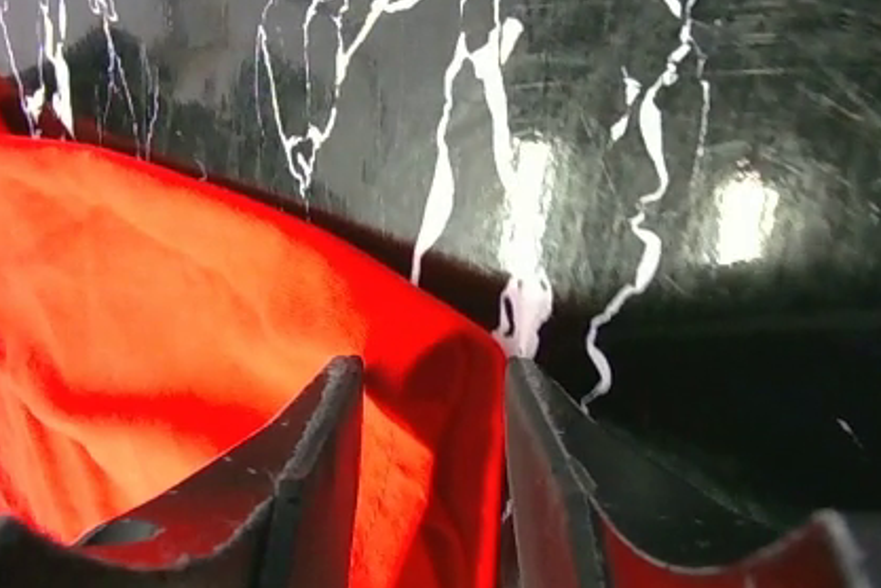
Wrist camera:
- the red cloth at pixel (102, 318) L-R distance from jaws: left 11.0 cm
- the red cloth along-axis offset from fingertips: 8.1 cm
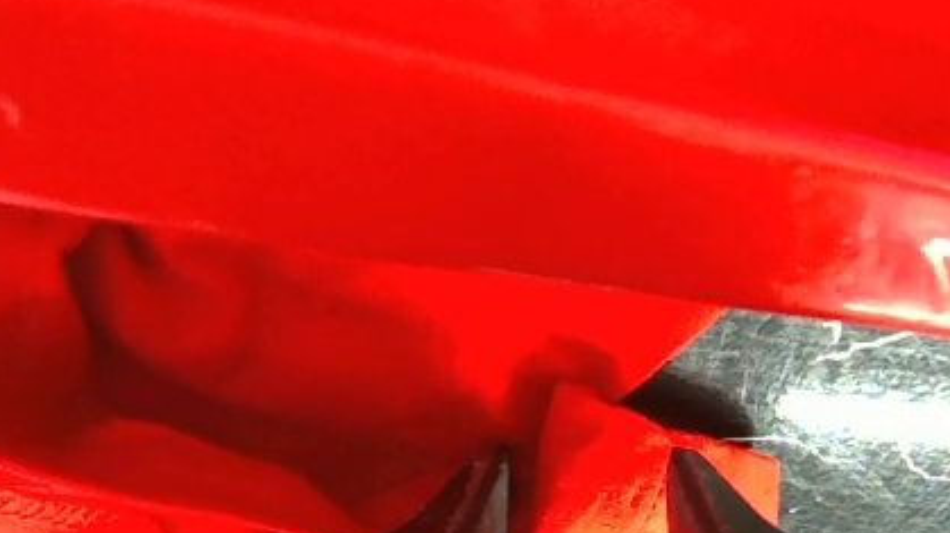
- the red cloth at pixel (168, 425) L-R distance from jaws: left 6.8 cm
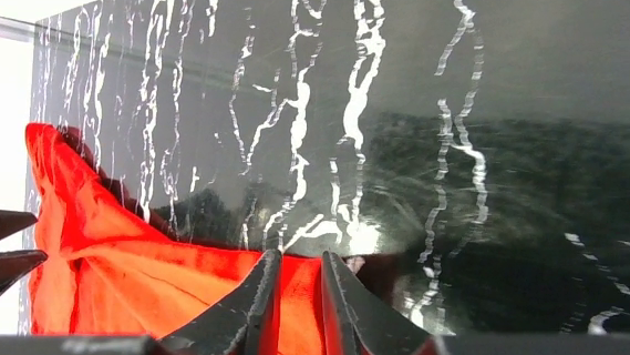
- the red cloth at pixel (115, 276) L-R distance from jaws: left 14.7 cm
